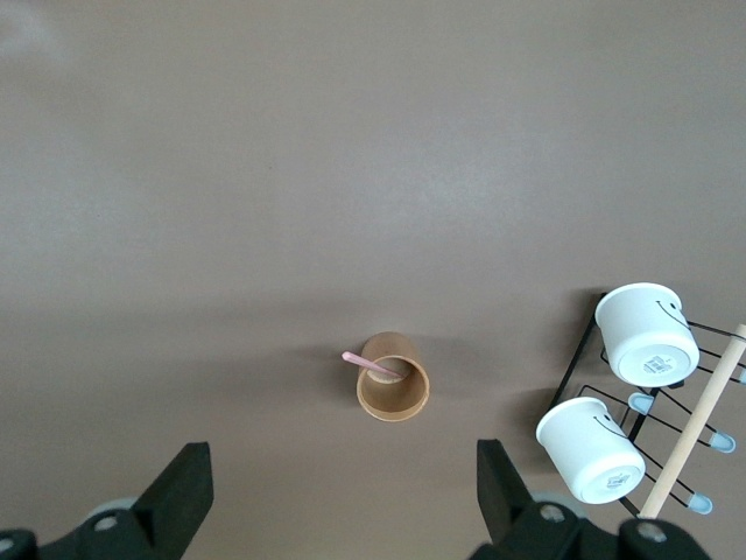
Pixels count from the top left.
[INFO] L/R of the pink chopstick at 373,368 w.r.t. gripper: right
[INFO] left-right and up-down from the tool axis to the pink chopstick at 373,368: 11 millimeters to the right, 77 millimeters down
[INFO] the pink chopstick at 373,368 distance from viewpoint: 508 millimeters
